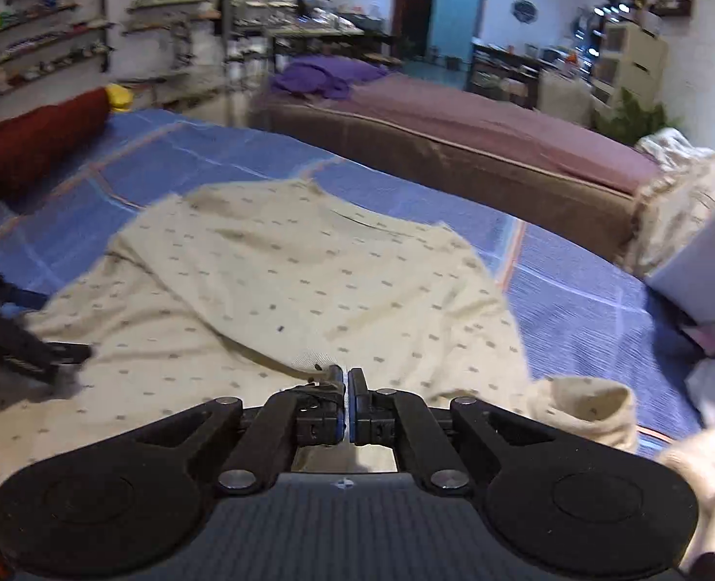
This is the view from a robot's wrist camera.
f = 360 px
Input: Compute the depth of pixel (262, 65) in camera coordinates. Measure in inches. Just the number.
Output: 140.3
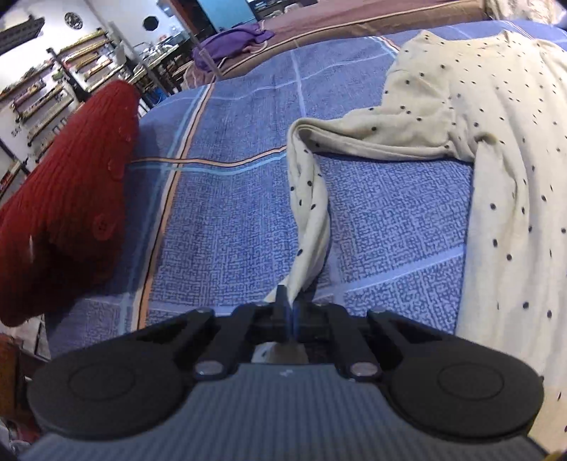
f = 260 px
Input: Compute the depth of pixel (486, 165) in camera coordinates. Measure in inches. Just the number.
Output: 5.5
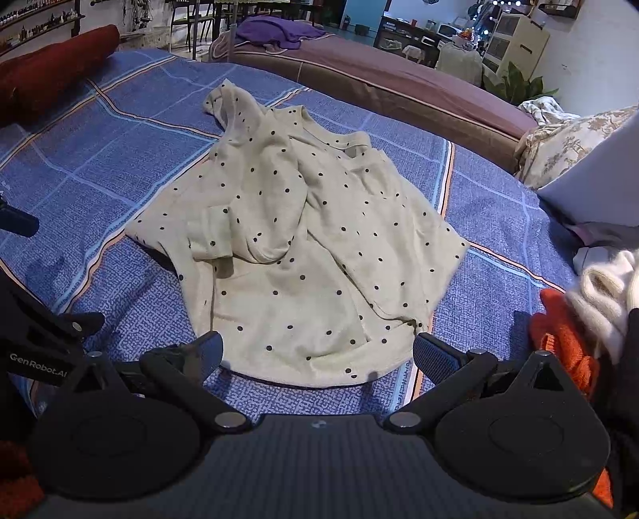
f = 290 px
Input: Compute the depth of pixel (557, 105) in camera coordinates. Measure in inches. Just the number.
Output: 42.0
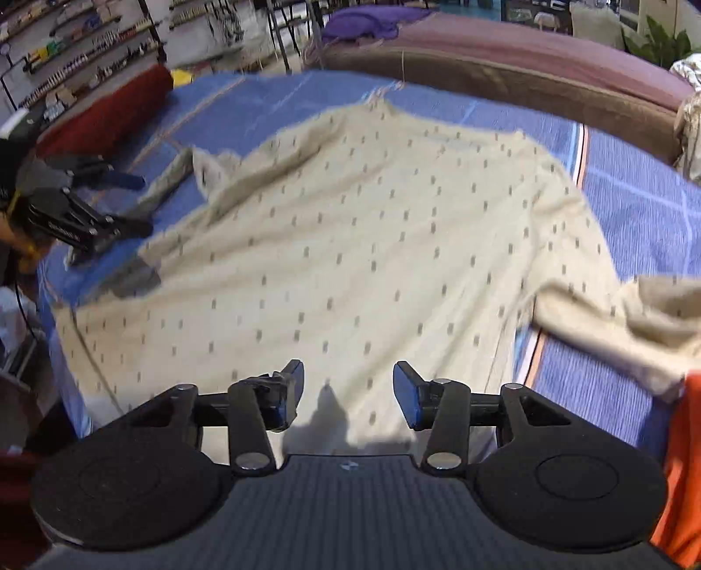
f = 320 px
Input: Compute the depth of pixel (188, 32) in camera coordinates. Measure in inches. Just the number.
Output: 83.3
